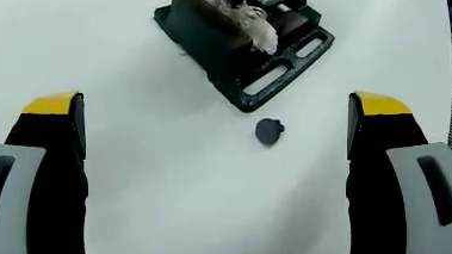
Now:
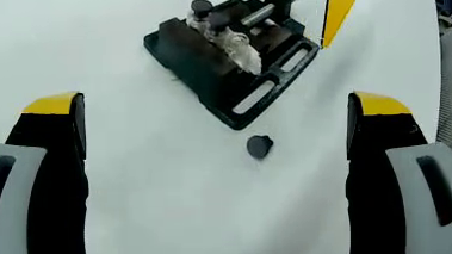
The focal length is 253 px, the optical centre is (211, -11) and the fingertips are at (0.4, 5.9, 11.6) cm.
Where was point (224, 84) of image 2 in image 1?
[236, 61]
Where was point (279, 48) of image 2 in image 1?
[294, 33]
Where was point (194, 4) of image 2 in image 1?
out of view
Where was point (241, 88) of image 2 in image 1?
[253, 69]
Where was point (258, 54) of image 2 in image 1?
[275, 31]
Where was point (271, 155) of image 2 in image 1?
[281, 141]
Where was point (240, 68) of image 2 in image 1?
[254, 46]
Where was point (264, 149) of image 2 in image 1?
[274, 134]
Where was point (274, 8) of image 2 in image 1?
out of view
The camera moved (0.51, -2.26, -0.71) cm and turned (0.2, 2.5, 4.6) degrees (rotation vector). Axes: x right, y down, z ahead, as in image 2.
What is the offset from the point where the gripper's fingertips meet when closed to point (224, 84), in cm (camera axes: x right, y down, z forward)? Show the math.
Match in image 1: (236, 61)
Lens distortion: too large to triangulate
Estimated depth: about 18.2 cm
Right of the camera: about 1.0 cm
Down from the camera: about 7.2 cm
From the fingertips = (right, down, depth) - fingertips = (1.0, 7.2, 18.2) - (0.4, 5.9, 11.6) = (0.6, 1.3, 6.6) cm
If I closed now, would that point be between the fingertips? no
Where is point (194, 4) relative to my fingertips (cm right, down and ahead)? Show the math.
Match in image 1: out of view, so can't triangulate
Estimated depth: about 21.6 cm
Right of the camera = (x - centre x) * depth / focal length = (194 - 211) * 21.6 / 253 = -1.5 cm
Down from the camera = (y - centre y) * depth / focal length = (4 - (-11)) * 21.6 / 253 = 1.3 cm
From the fingertips = (right, down, depth) - fingertips = (-1.5, 1.3, 21.6) - (0.4, 5.9, 11.6) = (-1.9, -4.6, 10.0) cm
If I closed now, would that point be between the fingertips? no
